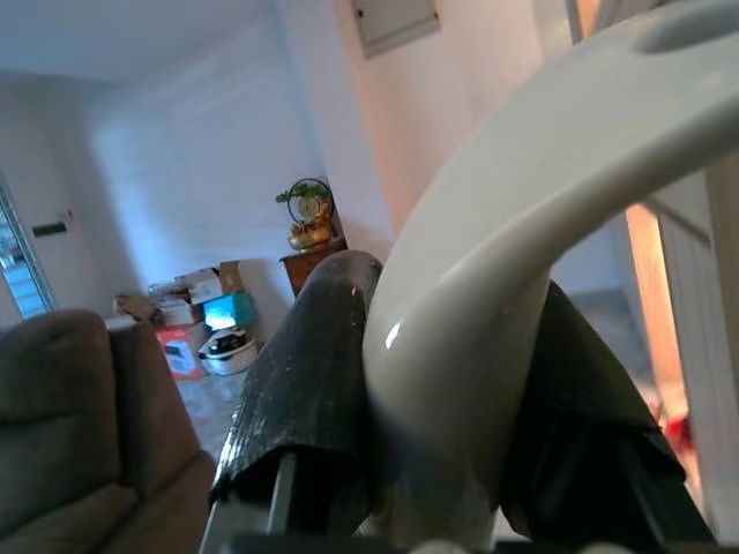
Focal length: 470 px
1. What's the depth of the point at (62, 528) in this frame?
33.9 inches
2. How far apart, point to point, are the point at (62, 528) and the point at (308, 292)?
42.0 inches
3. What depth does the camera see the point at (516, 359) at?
2.2 inches
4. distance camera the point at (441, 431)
2.3 inches
